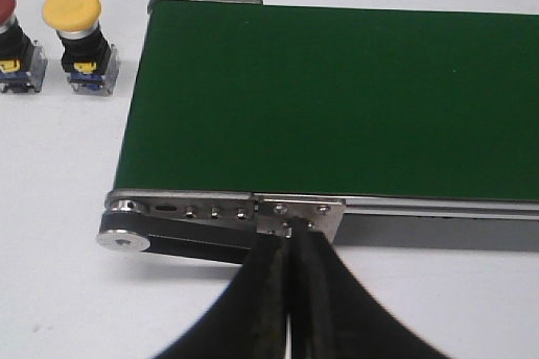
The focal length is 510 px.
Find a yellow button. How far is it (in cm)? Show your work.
Pixel: (71, 9)
Edges: (43, 10), (100, 10)
Size in pixels = 100 − 43 = 57 px
True size ≈ 3.6 cm
Depth = focal length × true size / size in pixels = 510 × 3.6 / 57 = 32.2 cm
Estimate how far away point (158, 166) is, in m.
0.290
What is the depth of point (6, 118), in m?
0.384
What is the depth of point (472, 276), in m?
0.341
